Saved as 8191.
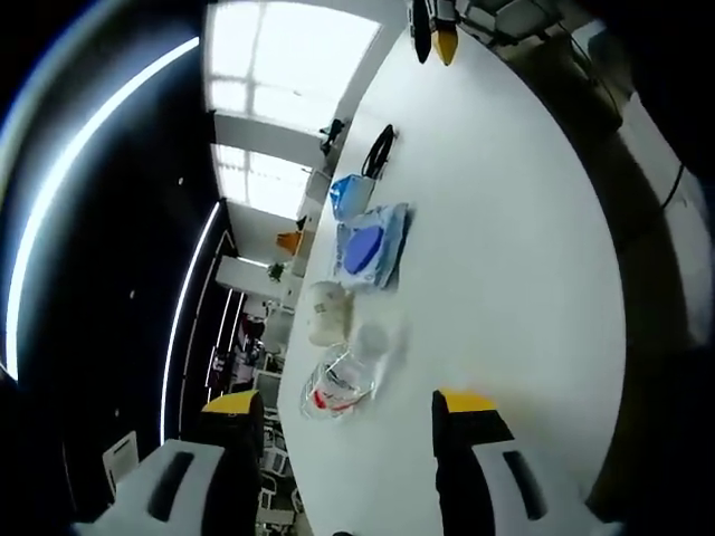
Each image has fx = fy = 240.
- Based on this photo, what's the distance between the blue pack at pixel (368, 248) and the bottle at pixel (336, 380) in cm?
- roughly 17.8 centimetres
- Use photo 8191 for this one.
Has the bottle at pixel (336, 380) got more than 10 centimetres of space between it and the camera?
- yes
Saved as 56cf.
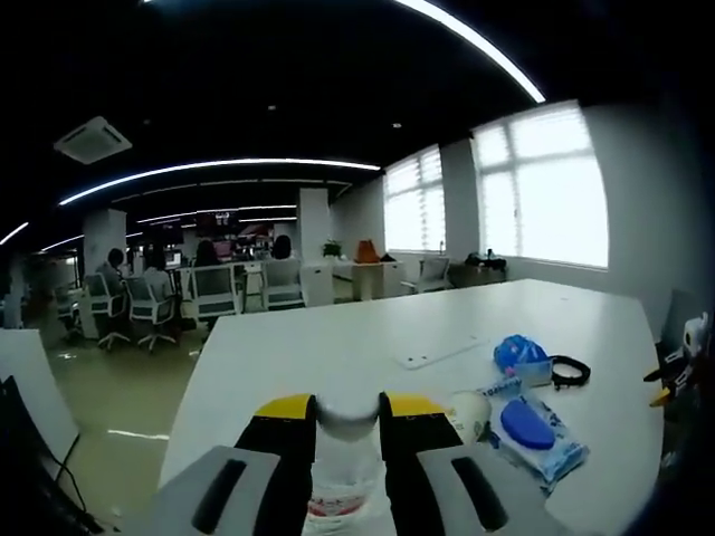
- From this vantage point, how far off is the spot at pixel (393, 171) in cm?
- roughly 470.1 centimetres
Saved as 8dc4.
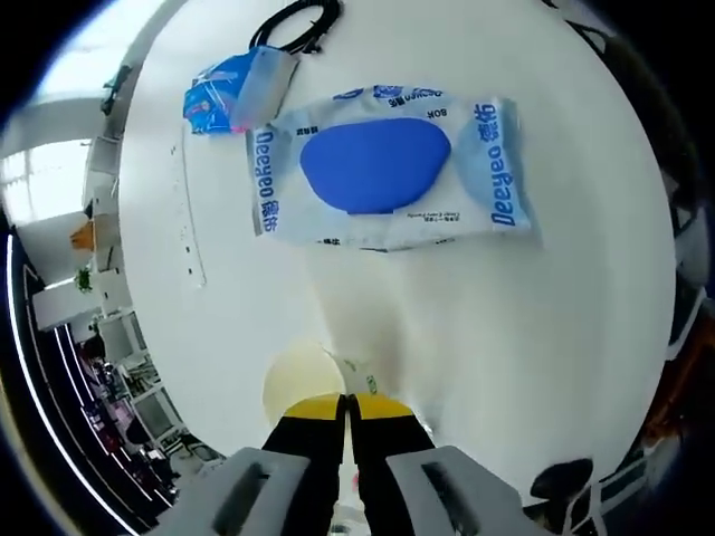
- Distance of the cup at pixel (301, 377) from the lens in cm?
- roughly 13.4 centimetres
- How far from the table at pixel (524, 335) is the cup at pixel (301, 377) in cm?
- roughly 16.8 centimetres
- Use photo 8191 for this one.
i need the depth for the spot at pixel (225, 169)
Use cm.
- roughly 370.6 centimetres
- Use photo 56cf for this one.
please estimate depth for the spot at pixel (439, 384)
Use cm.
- roughly 39.9 centimetres
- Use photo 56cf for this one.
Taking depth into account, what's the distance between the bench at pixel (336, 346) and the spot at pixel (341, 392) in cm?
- roughly 51.6 centimetres
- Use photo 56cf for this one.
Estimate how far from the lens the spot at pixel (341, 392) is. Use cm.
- roughly 10.6 centimetres
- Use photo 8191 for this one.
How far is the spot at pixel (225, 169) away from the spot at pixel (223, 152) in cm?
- roughly 49.5 centimetres
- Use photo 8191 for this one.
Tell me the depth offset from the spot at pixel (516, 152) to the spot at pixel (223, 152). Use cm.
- roughly 313.1 centimetres
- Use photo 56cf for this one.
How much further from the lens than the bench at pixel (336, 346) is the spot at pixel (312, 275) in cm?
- roughly 266.5 centimetres
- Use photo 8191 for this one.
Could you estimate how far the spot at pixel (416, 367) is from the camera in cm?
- roughly 18.3 centimetres
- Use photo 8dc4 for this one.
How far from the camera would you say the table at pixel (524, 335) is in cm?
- roughly 14.8 centimetres
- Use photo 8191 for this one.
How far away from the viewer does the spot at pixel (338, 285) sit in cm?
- roughly 38.2 centimetres
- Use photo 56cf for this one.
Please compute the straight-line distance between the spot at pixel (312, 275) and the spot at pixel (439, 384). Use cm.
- roughly 298.4 centimetres
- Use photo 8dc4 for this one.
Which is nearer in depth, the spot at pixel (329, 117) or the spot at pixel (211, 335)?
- the spot at pixel (329, 117)
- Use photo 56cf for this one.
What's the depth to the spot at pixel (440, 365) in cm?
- roughly 47.0 centimetres
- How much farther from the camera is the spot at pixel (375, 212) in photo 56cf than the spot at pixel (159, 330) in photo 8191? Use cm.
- 242.9 centimetres
